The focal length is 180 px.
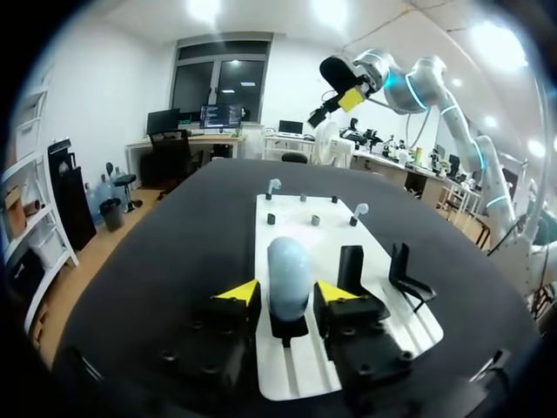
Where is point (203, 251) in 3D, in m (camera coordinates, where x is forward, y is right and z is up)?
(0.180, -0.090, -0.041)

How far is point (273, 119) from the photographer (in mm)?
2396

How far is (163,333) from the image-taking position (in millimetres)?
87

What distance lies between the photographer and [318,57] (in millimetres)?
1964

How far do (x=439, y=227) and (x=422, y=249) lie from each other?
0.15 meters

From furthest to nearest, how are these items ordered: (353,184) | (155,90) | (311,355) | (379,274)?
(155,90)
(353,184)
(379,274)
(311,355)

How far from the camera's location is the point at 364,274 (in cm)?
16.3

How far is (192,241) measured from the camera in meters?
0.19

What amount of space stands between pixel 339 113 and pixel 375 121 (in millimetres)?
596

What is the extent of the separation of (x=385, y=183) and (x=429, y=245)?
0.39m

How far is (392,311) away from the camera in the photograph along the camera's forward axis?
0.12 meters

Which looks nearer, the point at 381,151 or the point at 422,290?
the point at 422,290

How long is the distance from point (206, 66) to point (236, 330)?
3265 millimetres

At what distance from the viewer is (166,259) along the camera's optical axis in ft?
0.52

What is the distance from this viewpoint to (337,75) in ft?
0.91

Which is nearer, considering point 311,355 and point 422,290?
point 311,355

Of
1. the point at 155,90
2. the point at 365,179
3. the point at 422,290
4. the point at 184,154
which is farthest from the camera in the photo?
the point at 155,90

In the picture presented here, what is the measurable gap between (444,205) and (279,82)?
10.372 ft

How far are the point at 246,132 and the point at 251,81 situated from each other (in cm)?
87.6

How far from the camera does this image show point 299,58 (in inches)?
77.84

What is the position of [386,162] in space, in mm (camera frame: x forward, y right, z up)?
(1371, 865, 436)

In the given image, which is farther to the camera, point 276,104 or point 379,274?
point 276,104

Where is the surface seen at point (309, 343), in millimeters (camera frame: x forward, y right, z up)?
(98, 15, -86)
